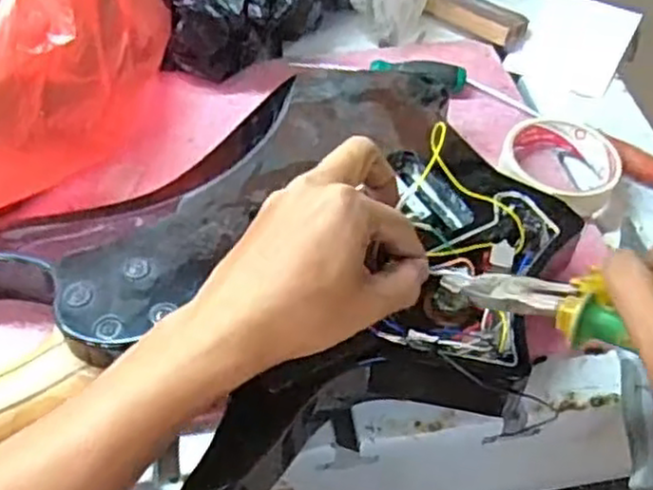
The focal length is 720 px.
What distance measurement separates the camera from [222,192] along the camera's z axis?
471 mm

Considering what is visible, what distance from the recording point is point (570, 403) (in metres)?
0.44

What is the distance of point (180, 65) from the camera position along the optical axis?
62.5cm

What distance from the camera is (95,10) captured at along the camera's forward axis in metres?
0.47

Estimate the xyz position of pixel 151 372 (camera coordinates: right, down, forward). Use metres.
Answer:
(-0.077, 0.057, 0.323)

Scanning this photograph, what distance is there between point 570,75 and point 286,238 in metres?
0.41

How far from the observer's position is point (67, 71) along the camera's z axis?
1.539 feet

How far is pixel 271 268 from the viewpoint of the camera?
347 mm

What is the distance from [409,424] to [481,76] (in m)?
0.33

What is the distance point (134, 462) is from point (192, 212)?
0.18 metres

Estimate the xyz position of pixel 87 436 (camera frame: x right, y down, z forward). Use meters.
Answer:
(-0.099, 0.081, 0.307)

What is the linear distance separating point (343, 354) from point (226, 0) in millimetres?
313

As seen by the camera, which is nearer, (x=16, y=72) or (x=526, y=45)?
(x=16, y=72)

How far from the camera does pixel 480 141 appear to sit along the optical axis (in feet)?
1.90

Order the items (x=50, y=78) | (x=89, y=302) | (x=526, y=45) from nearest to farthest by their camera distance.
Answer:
(x=89, y=302) → (x=50, y=78) → (x=526, y=45)

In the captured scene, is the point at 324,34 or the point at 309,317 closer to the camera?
the point at 309,317

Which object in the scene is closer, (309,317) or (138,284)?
(309,317)

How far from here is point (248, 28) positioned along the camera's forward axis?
1.986 feet

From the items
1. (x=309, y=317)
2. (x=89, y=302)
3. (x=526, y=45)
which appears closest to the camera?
(x=309, y=317)

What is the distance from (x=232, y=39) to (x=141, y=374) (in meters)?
0.35

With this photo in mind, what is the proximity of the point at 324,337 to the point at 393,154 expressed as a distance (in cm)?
18.6

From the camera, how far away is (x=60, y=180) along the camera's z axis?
52.3cm

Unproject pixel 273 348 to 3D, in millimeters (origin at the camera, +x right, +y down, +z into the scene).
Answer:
(-24, 49, 336)
